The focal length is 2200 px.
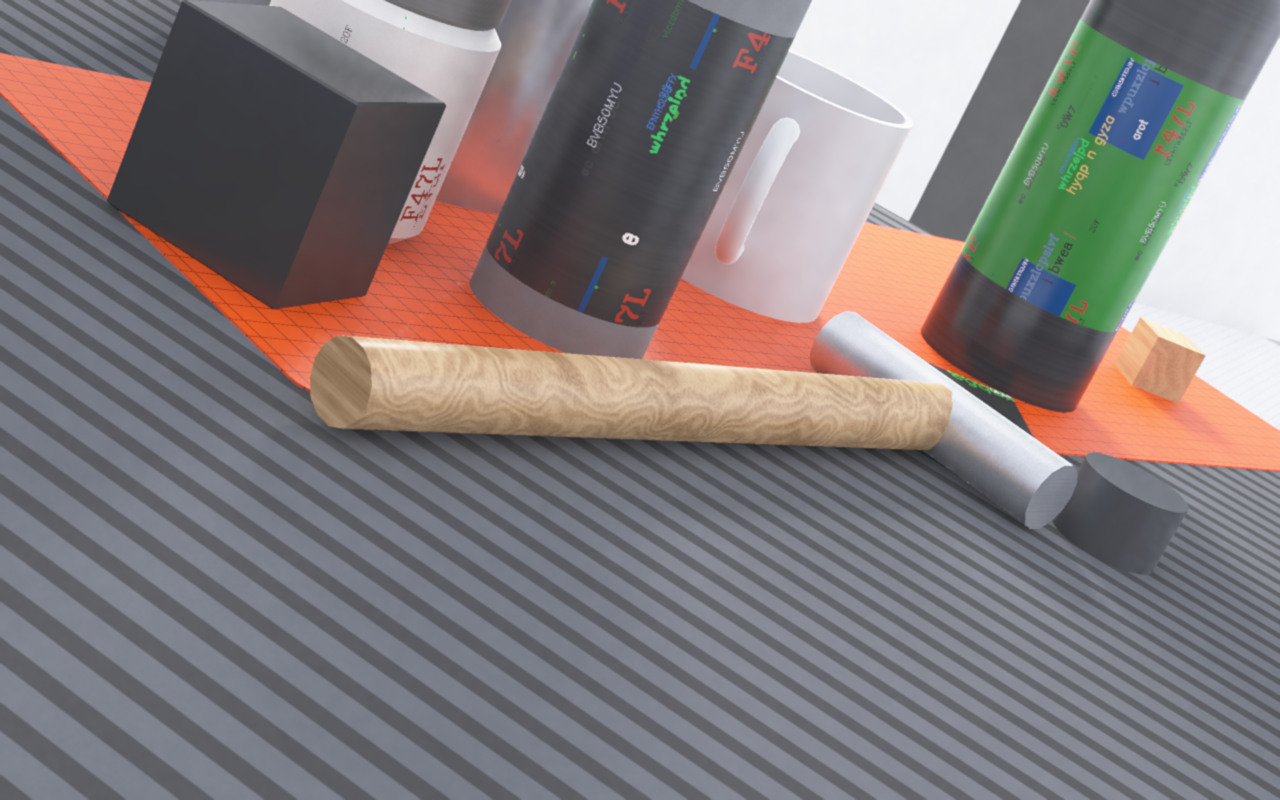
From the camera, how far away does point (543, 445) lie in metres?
0.65

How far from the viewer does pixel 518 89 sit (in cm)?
81.5

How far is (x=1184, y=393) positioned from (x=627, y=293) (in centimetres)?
42.3

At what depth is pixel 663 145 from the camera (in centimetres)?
70.5

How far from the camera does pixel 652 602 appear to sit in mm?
578

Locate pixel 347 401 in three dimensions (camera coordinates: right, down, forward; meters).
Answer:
(-0.077, 0.000, 0.581)

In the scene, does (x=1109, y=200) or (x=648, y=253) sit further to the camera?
(x=1109, y=200)

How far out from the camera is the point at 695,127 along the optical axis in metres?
0.70

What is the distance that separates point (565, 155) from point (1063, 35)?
241.0 centimetres

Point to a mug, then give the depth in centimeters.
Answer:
(798, 193), 85.7 centimeters

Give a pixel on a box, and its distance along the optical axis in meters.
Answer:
[274, 153], 0.641 meters

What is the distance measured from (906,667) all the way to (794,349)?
0.845 feet

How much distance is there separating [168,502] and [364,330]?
164 mm

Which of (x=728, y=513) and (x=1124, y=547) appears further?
(x=1124, y=547)

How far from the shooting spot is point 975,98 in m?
3.07

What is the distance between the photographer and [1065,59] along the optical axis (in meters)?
0.92

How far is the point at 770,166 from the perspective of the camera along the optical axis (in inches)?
32.31

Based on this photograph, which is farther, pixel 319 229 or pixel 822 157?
pixel 822 157

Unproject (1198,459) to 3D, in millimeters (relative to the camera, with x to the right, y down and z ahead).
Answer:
(247, 26, 972)
